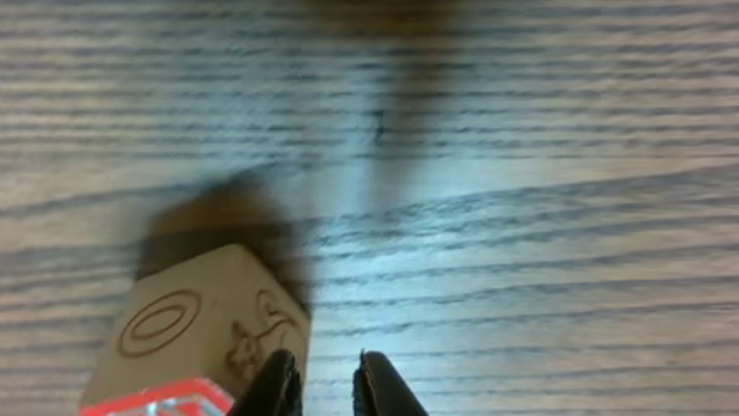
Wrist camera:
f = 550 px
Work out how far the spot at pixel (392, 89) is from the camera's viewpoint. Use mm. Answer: That's 87 millimeters.
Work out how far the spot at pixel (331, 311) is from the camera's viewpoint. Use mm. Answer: That's 123 millimeters.
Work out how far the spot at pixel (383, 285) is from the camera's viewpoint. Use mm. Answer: That's 117 millimeters.
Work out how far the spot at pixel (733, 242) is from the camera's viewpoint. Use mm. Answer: That's 107 millimeters.
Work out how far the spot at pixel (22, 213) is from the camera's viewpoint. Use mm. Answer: That's 106 millimeters.
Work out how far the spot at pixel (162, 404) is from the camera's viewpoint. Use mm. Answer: That's 92 millimeters.
